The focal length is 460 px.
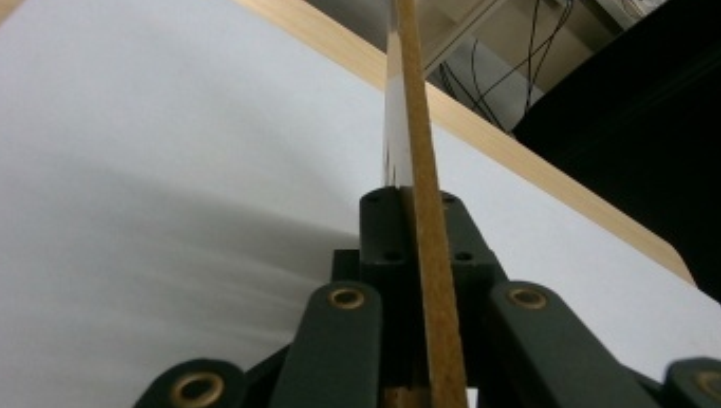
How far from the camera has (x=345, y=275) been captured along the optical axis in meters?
0.090

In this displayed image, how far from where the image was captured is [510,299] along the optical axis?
0.226 feet

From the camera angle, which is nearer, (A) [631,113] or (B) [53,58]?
(B) [53,58]

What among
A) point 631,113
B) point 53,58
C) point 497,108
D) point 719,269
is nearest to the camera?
point 53,58

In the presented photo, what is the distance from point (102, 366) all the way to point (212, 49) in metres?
0.157

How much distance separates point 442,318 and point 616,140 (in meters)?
1.572

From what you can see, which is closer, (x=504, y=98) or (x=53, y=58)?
(x=53, y=58)

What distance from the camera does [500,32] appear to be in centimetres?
161.4

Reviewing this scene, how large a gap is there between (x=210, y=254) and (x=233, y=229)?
0.61 inches

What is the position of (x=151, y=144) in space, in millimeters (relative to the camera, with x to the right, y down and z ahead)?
(-82, -23, 180)

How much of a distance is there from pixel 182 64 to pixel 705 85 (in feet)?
4.915

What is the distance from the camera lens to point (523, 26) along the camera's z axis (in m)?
1.579

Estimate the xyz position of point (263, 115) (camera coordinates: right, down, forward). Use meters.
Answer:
(-0.048, -0.044, 0.227)

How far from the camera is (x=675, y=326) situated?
428 millimetres

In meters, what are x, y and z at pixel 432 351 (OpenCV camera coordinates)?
(0.010, 0.020, 0.063)

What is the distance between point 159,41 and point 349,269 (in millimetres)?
173

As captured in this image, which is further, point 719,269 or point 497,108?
point 497,108

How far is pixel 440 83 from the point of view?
6.658ft

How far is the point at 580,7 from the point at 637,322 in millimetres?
1447

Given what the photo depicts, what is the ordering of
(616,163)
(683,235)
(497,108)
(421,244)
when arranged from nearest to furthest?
(421,244)
(683,235)
(616,163)
(497,108)

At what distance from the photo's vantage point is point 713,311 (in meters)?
0.527

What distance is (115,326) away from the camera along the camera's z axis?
14.0 cm

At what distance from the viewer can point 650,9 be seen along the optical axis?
5.272ft
